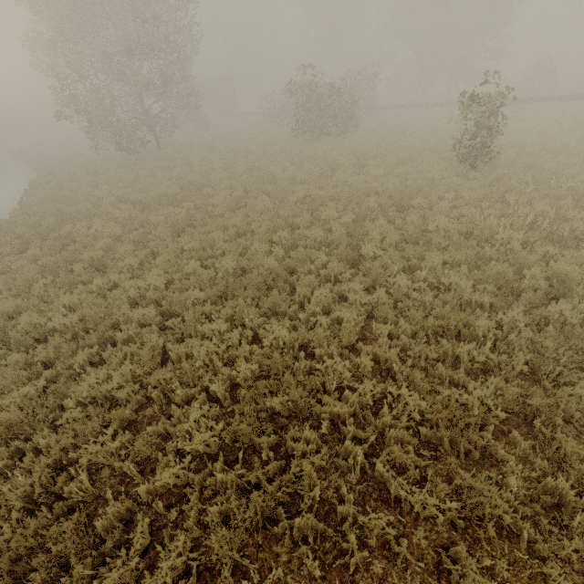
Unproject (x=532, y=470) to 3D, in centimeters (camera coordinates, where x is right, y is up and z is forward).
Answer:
(309, -229, 376)

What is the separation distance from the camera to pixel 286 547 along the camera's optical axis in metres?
3.32

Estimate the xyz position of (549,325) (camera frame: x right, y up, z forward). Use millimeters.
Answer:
(4842, -626, 5484)

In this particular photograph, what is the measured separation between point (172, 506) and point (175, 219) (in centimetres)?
1017

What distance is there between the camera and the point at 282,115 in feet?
97.6

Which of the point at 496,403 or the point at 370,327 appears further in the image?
the point at 370,327

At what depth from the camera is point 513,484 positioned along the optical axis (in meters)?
3.46

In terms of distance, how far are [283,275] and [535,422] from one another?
5.23 m

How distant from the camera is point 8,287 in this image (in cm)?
908

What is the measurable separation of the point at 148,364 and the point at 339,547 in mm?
4109

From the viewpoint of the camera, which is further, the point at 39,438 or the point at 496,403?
the point at 39,438

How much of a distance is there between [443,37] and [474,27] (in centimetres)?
302

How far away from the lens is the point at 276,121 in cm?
3086

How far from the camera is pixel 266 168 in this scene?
17250mm

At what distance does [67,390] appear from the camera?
5637 mm

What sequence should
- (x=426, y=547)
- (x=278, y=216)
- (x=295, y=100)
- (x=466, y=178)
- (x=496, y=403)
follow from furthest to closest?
1. (x=295, y=100)
2. (x=466, y=178)
3. (x=278, y=216)
4. (x=496, y=403)
5. (x=426, y=547)

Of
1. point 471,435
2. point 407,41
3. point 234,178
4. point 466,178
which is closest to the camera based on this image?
point 471,435

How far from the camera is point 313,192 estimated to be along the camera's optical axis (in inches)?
463

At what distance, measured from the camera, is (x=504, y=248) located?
23.9 feet

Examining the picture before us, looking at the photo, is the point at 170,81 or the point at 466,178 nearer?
the point at 466,178

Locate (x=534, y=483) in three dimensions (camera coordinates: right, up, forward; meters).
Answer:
(3.02, -2.39, 3.64)
